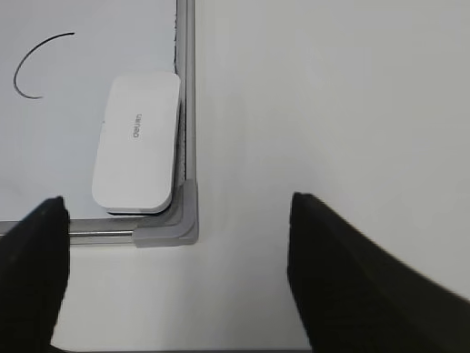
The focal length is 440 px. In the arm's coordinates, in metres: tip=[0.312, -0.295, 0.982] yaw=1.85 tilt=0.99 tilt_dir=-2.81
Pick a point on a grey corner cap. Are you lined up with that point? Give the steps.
Grey corner cap: at (175, 220)
Spot straight below the gripper: (197, 339)
Gap right in the image ≈ -0.013 m
Gap up in the image ≈ 0.081 m
Image right, in the arm's axes = (cos(yaw), sin(yaw)) = (cos(1.85), sin(1.85)) = (-0.276, 0.961)
Image up, in the arm's axes = (-sin(yaw), cos(yaw)) = (-0.961, -0.276)
Move = gap right × image right + gap up × image up = -0.013 × (-0.276, 0.961) + 0.081 × (-0.961, -0.276) = (-0.074, -0.035) m
Goal = tip + move = (0.312, -0.295) + (-0.074, -0.035) = (0.238, -0.330) m
Distance to move = √((-0.074)² + (-0.035)²) = 0.082 m
Lined up (within 0.02 m)? 0.082 ≥ 0.02, so no
